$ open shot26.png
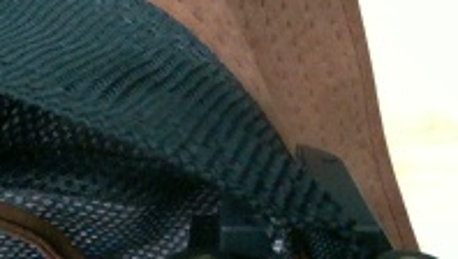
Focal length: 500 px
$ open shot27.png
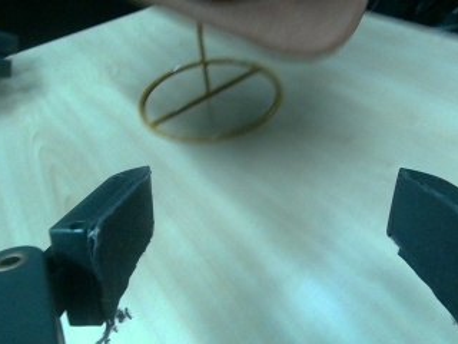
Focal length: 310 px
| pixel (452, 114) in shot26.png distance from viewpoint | 12 inches |
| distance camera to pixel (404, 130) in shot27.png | 11 inches |
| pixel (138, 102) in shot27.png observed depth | 14 inches |
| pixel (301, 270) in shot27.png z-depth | 8 inches |
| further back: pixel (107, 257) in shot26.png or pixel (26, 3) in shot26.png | pixel (107, 257) in shot26.png |
